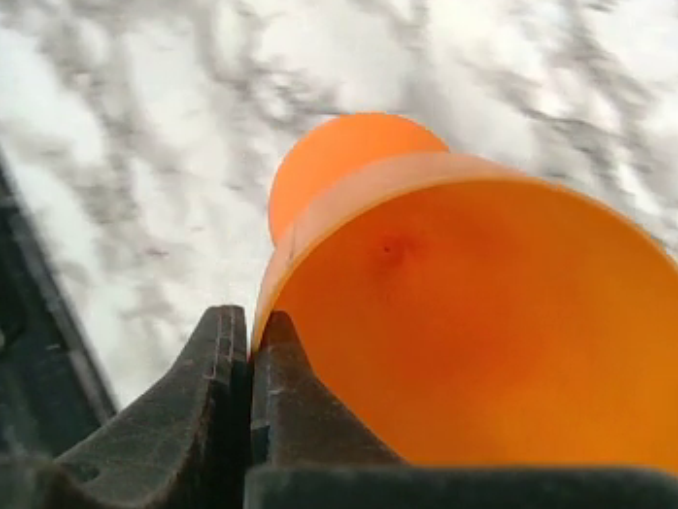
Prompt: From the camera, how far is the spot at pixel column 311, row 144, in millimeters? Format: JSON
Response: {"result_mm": 276}

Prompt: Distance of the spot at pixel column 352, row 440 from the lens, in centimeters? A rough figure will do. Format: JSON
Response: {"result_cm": 8}

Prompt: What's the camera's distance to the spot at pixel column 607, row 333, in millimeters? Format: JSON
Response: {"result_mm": 166}

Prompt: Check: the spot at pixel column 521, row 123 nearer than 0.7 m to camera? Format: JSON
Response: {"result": true}

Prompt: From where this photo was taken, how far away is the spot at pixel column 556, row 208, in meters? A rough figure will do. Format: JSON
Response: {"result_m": 0.16}

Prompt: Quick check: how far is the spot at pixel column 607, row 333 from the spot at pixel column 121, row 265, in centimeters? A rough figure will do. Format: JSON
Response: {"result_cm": 37}

